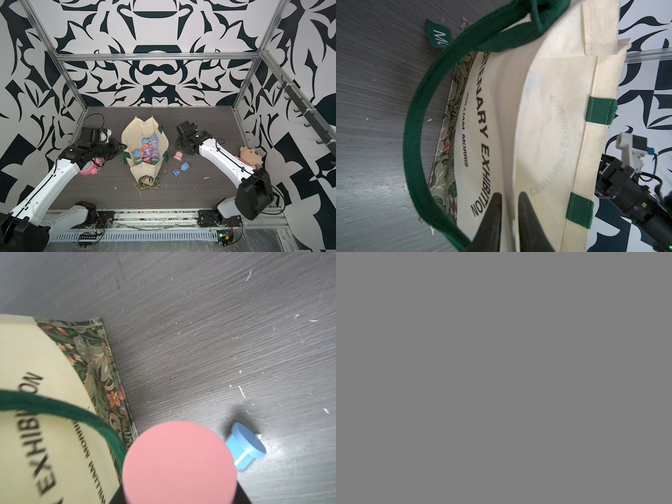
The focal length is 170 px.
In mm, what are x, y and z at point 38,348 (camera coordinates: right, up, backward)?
(-136, 30, -192)

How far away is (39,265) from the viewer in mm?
337

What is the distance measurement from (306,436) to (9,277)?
0.59 m

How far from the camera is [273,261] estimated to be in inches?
7.22

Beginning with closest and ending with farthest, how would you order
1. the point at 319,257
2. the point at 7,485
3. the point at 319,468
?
the point at 7,485, the point at 319,257, the point at 319,468

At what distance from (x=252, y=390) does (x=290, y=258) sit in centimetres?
15.2

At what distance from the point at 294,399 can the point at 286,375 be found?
29 millimetres

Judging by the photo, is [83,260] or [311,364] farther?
[83,260]

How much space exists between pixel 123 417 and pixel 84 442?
0.10 metres

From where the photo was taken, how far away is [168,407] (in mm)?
261

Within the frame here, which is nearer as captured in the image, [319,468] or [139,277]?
[319,468]

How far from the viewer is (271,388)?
20.0 cm

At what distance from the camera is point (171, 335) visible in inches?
9.66

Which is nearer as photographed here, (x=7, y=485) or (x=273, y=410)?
(x=7, y=485)

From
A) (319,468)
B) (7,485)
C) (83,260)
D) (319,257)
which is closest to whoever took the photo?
(7,485)

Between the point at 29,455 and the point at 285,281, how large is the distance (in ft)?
0.94

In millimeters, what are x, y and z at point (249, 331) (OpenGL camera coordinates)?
(105, 55, -202)

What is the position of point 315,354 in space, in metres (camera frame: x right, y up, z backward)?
(0.171, 0.026, -0.177)

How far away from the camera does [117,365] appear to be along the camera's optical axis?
0.29 metres

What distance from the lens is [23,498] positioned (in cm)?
12.0

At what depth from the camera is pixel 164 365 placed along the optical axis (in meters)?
0.26

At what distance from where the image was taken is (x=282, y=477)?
0.681 ft
